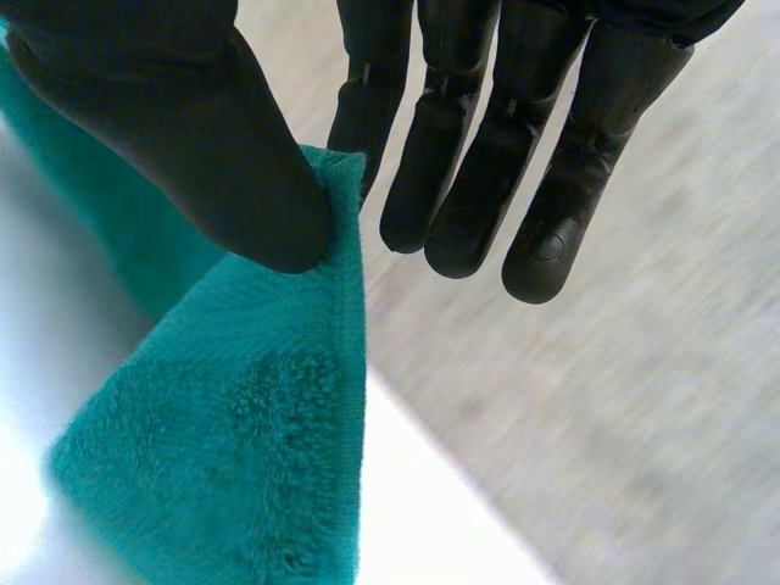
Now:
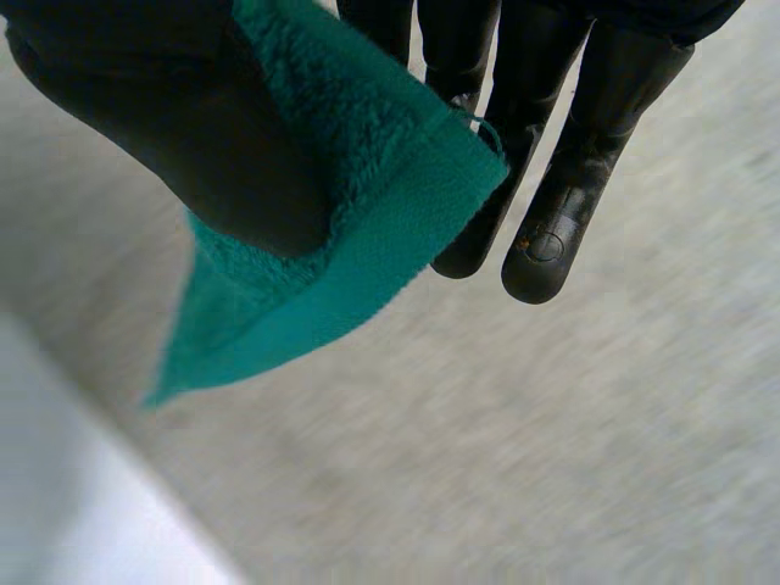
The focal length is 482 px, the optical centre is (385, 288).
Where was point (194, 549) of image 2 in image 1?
[502, 548]
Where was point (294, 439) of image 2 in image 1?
[603, 435]
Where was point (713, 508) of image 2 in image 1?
out of view
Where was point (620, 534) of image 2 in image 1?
out of view
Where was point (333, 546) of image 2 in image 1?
[662, 565]
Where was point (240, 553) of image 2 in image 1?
[548, 560]
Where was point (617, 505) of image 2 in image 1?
out of view
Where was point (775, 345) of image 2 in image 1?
out of view
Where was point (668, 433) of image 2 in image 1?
out of view
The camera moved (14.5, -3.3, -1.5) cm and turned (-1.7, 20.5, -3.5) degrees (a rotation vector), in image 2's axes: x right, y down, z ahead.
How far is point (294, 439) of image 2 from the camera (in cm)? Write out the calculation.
In image 1: (603, 435)
Lens distortion: small
Without the rotation = (603, 435) rotated by (1.7, -20.5, 3.5) degrees = (409, 415)
Disparity in x = 409 - 294 = 115 px
Pixels from centre = 409 - 385 = 24 px
Depth = (focal length * move right - pixels from centre * move ahead) / disparity = (482 * 14.5 - 24 * (-1.5)) / 115 = (6989 - (-36)) / 115 = 7025 / 115 = 61.1 cm
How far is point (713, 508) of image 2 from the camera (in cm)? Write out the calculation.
In image 1: out of view, so can't triangulate
Depth ~ 57.3 cm
